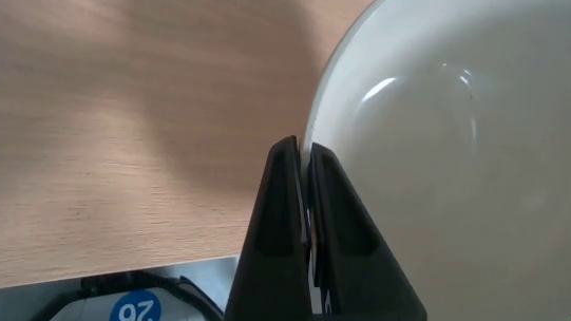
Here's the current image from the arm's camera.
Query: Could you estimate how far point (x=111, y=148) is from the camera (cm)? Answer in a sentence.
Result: The distance from the camera to point (x=111, y=148) is 12.6 centimetres.
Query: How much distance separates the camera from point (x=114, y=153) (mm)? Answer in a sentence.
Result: The estimated depth of point (x=114, y=153) from the camera is 127 millimetres.
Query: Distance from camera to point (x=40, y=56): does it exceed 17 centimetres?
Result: no
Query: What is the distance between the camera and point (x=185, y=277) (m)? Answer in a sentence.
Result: In camera coordinates, point (x=185, y=277) has a depth of 0.720 metres.
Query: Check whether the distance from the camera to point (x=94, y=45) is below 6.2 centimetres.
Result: no
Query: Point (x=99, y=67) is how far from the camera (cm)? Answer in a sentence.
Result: From the viewpoint of this photo, point (x=99, y=67) is 12.5 centimetres away.
